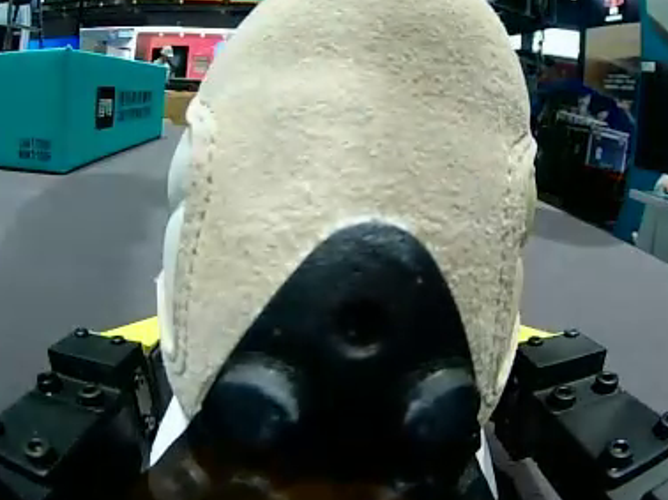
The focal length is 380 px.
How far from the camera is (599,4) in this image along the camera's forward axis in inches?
118.85

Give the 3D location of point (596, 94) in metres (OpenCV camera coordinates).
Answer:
(3.127, -1.690, 3.342)

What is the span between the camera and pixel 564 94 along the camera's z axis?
3654 mm

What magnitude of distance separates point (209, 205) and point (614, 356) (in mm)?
193

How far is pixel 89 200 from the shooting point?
275 millimetres

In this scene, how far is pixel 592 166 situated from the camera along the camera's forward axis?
3.490 meters

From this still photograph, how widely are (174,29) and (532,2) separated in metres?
4.283

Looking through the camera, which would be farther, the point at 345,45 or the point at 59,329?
the point at 59,329

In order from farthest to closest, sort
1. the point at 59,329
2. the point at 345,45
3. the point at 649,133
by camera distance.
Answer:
the point at 649,133, the point at 59,329, the point at 345,45

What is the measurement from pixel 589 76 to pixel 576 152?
0.986 meters

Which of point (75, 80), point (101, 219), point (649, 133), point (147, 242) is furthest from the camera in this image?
point (649, 133)

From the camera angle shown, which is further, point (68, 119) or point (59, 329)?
point (68, 119)

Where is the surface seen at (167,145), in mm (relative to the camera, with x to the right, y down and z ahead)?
(-286, -167, 574)

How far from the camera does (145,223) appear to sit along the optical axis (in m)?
0.252

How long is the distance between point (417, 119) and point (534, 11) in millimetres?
2914

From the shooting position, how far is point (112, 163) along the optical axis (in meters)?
0.413

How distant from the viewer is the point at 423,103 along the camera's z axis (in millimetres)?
57

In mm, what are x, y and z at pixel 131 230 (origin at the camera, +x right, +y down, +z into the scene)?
(-143, -9, 238)

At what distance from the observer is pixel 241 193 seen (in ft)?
0.191

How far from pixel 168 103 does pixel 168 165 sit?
282.5 cm

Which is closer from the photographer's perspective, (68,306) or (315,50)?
(315,50)

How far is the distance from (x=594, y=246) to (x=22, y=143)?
619 mm

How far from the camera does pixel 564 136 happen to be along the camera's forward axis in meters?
3.689
